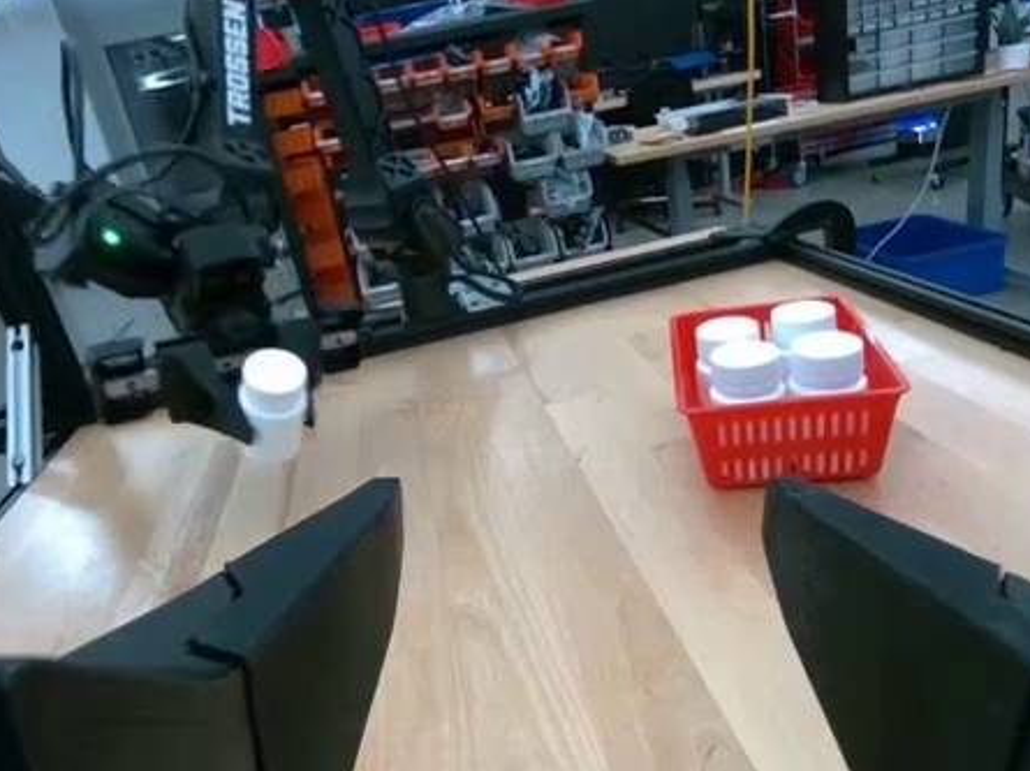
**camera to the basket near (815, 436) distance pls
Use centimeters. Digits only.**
38.9

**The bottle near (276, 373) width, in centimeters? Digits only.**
3.9

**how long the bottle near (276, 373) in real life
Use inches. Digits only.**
2.7

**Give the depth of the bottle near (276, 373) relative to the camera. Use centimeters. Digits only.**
44.7

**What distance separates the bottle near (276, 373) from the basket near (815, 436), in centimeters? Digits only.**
30.7

